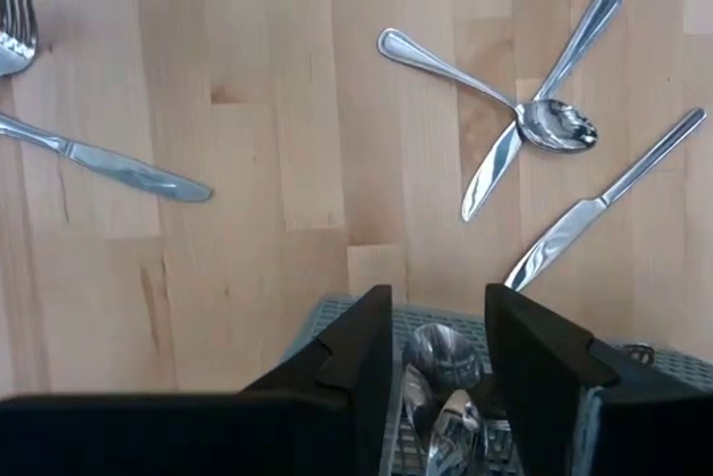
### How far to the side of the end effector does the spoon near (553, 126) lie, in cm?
10.5 cm right

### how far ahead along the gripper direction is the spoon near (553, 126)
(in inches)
around 9.1 in

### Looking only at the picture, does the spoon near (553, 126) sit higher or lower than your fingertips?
higher

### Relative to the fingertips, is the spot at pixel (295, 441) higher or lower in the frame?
lower

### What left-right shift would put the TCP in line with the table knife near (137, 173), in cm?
20.6 cm left

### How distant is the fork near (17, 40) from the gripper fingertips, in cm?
around 37.8 cm

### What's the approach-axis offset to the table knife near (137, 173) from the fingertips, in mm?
around 219 mm

